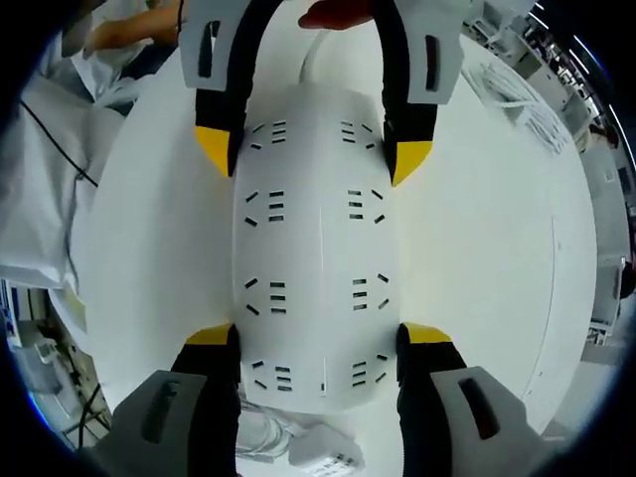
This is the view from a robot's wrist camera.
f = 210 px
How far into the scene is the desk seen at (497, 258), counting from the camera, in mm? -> 135
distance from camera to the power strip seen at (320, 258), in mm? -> 100
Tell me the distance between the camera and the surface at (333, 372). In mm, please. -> 91
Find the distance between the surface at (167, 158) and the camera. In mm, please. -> 131
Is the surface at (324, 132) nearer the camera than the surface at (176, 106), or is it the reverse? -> surface at (324, 132)
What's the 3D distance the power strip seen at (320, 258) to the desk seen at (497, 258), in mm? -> 162
